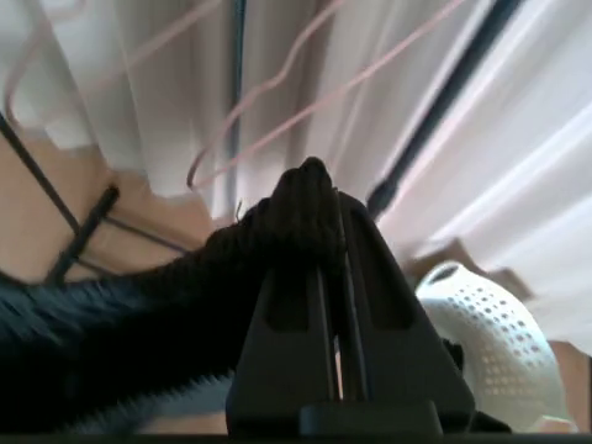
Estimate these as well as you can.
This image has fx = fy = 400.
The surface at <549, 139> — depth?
Around 678 millimetres.

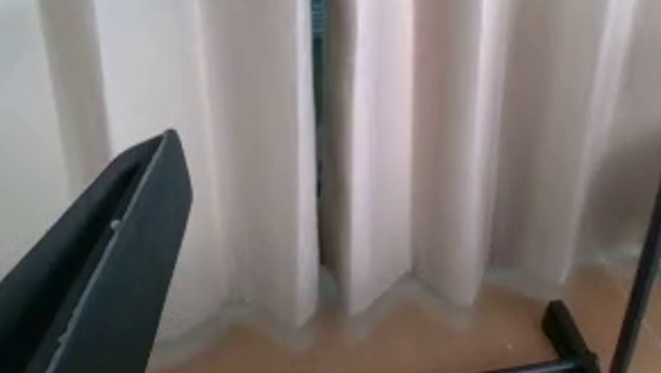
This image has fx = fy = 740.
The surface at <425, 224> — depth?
Around 1111 millimetres.

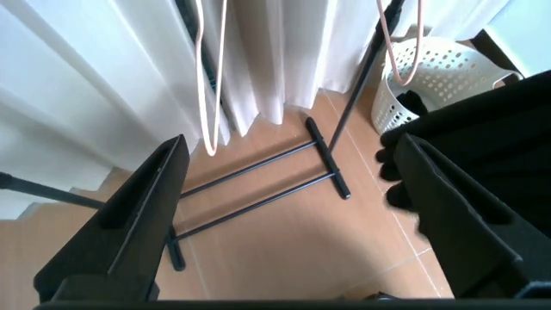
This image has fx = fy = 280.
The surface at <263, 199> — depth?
Around 1214 millimetres.

